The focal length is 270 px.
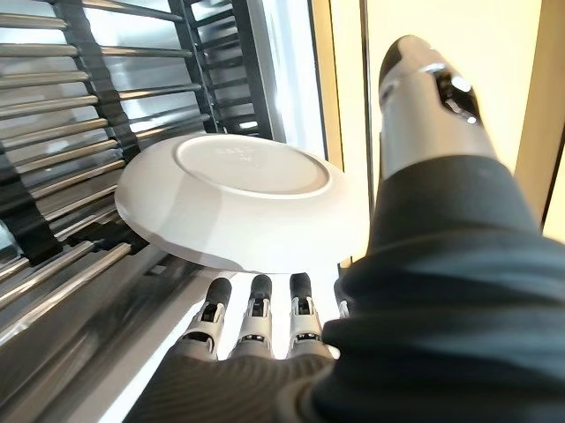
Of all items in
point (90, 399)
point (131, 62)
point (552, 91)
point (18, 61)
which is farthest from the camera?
point (552, 91)

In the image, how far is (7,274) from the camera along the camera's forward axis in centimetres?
14.7

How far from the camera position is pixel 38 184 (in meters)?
0.165

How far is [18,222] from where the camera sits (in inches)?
6.06

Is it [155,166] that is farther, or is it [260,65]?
[260,65]

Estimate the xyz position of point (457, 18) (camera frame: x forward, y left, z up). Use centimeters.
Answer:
(31.8, -20.9, 23.2)

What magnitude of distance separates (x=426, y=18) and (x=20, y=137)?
418mm

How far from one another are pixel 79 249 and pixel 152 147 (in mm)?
86

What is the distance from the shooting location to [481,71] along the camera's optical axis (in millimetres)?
335

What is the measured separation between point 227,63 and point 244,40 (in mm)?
33

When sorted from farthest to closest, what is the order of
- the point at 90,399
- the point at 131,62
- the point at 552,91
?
the point at 552,91
the point at 131,62
the point at 90,399

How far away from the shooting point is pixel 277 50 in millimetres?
290

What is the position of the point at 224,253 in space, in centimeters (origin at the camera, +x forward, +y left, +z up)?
(14.3, 3.0, -2.0)

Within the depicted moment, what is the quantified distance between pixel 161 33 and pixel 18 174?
0.182 metres

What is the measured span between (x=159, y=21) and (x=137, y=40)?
35mm

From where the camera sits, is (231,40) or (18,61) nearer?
(18,61)

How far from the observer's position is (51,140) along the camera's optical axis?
6.80 inches

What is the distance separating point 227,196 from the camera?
0.157m

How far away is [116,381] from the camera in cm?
11.6

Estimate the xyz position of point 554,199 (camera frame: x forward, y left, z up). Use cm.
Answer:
(39.5, -40.3, 2.3)

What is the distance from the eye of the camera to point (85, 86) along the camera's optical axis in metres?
0.192

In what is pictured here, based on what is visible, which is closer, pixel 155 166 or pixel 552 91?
pixel 155 166

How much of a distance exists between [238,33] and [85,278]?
0.250 metres
